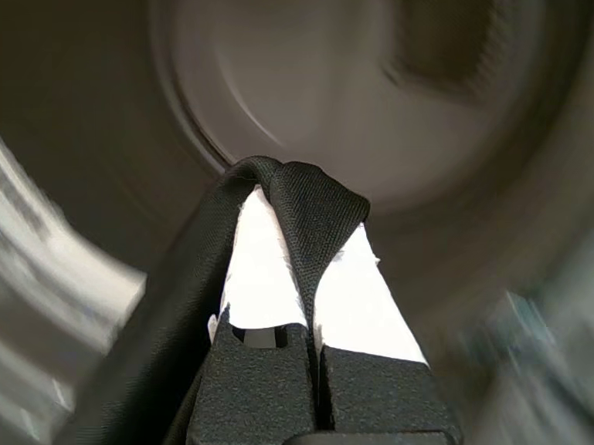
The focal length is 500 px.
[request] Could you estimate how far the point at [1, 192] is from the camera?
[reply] Approx. 0.335 meters
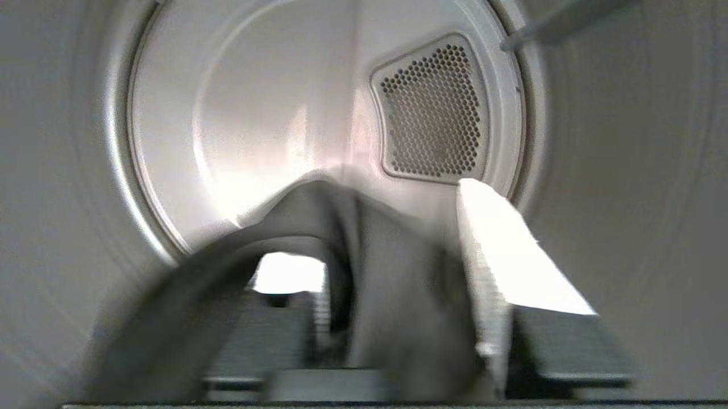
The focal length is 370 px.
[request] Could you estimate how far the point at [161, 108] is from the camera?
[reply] Approx. 0.547 meters
